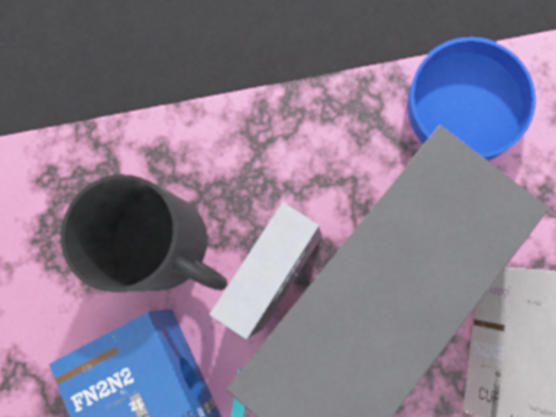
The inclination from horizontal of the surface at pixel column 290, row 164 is 0°.
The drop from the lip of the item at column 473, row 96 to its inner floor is 0.027 metres.
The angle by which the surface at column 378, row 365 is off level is 0°.
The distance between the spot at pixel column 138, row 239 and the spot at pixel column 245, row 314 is 0.148 metres.
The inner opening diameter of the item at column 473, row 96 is 0.099 metres.
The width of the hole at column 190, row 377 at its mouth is 0.034 metres.
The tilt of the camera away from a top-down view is 9°.
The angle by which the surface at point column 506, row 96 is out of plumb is 90°.
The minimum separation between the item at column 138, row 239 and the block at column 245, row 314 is 0.006 metres.
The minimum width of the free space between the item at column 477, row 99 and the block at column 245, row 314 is 0.118 metres.
